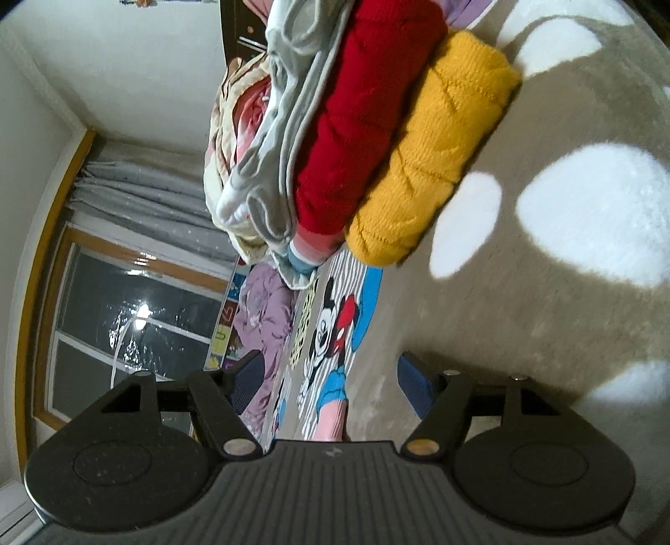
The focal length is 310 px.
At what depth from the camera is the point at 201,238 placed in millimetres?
1803

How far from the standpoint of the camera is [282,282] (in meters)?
1.455

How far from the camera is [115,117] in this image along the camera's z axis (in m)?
1.454

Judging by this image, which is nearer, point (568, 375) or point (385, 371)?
point (568, 375)

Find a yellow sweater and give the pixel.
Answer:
(427, 151)

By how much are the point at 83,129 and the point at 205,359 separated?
196.7 cm

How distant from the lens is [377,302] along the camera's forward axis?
0.254m

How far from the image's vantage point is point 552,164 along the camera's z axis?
93 millimetres

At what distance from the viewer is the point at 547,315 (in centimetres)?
8.5

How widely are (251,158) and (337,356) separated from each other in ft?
0.741

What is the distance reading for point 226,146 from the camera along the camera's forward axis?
600mm

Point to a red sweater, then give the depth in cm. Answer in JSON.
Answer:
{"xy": [369, 109], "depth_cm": 15.7}

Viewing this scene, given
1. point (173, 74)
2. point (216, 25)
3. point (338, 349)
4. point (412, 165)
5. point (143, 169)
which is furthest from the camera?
point (143, 169)

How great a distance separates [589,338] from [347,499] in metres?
0.077

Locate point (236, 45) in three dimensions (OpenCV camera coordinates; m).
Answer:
(-0.312, -0.782, 0.778)

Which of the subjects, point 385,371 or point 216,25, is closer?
point 385,371

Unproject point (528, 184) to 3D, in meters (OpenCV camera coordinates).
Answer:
(0.082, -0.041, 0.106)

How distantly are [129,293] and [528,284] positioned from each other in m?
2.206

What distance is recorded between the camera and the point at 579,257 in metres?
0.075
